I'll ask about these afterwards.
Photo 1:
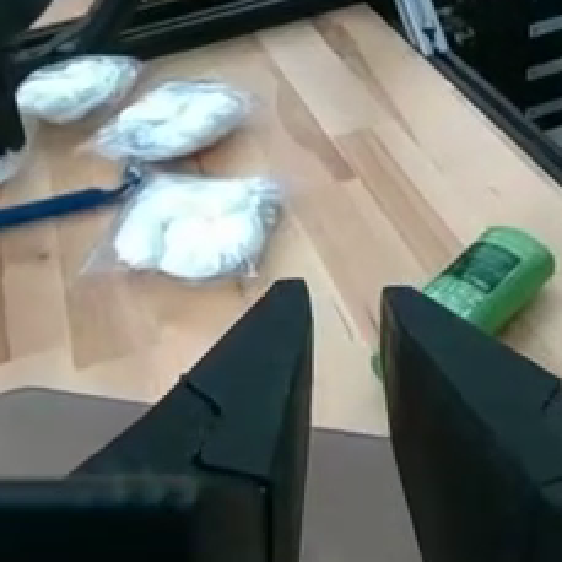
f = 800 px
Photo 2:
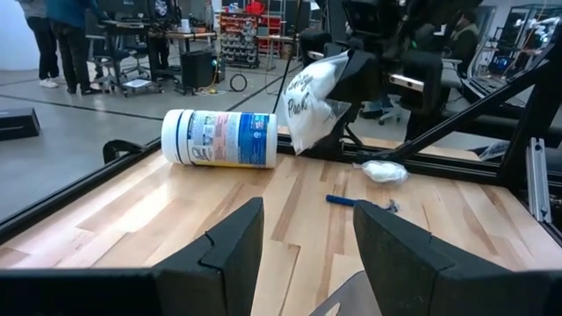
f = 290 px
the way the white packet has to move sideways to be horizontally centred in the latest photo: left.
